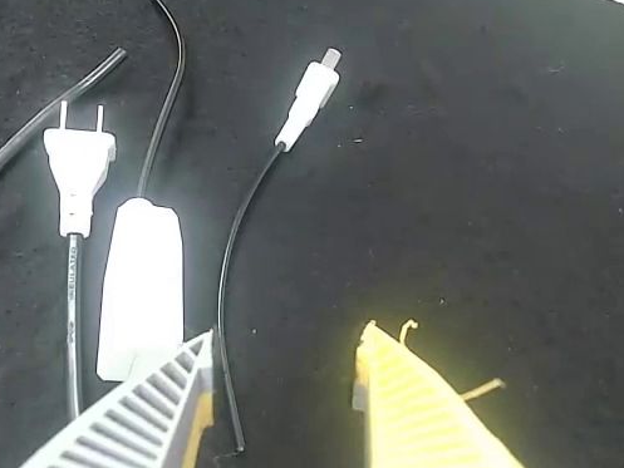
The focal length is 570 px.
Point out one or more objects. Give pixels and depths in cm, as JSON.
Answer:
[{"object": "slimmer white plug", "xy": [309, 95], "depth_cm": 25.6}, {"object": "oblong white socket", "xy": [139, 289], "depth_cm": 16.2}, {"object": "loose two-prong plug", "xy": [78, 163], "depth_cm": 19.4}]

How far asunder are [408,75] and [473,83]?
0.041 m

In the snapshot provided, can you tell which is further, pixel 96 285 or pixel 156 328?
pixel 96 285

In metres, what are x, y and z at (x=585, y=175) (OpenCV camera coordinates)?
(0.141, -0.030, 0.307)

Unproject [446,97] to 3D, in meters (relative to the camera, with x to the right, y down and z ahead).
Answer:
(0.069, -0.071, 0.302)

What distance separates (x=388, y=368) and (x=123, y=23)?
206mm

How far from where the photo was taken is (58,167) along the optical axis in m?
0.192

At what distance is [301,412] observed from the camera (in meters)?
0.189

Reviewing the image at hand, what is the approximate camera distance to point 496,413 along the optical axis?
8.43 inches

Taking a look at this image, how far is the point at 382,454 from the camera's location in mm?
92

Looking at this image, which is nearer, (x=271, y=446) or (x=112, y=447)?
(x=112, y=447)

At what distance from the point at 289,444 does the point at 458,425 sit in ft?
0.328

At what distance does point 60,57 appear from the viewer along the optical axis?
229 mm

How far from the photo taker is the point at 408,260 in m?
0.238

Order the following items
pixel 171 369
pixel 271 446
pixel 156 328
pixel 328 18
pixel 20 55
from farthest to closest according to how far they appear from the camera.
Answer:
pixel 328 18 → pixel 20 55 → pixel 271 446 → pixel 156 328 → pixel 171 369

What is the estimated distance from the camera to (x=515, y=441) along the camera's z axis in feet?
0.691

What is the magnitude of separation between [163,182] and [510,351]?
5.93 inches

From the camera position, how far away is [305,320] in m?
0.207
